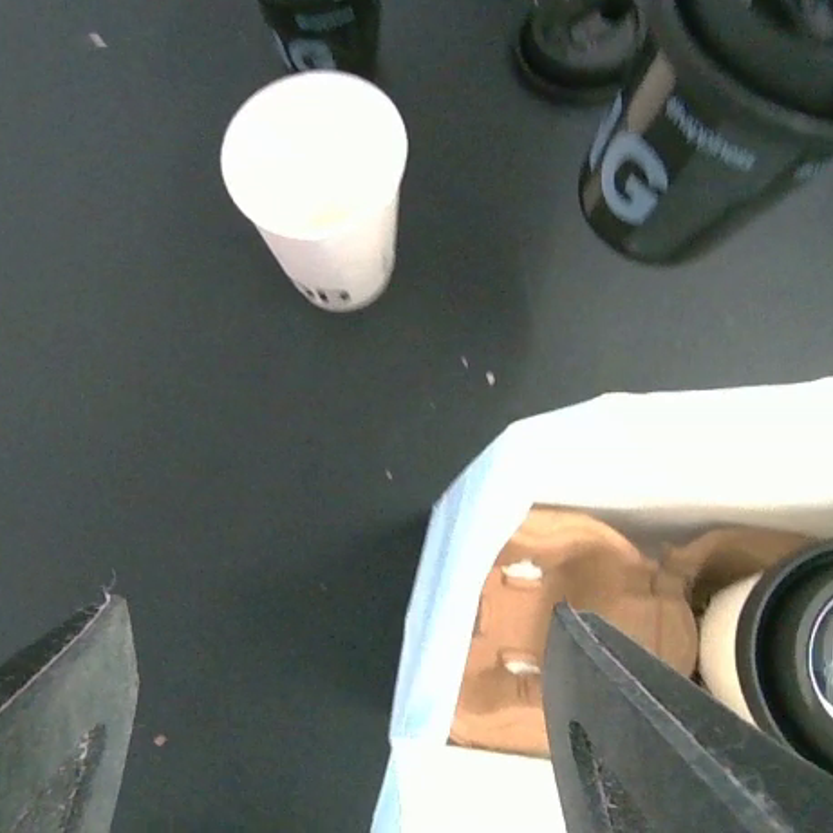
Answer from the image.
**Which direction, left or right, in the image should the brown cup carrier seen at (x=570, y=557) be carried to place it onto the dark cup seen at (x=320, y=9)?**
left

**If the dark cup were pushed toward the right edge of the photo, would it get horizontally farther from the brown cup carrier?**
no

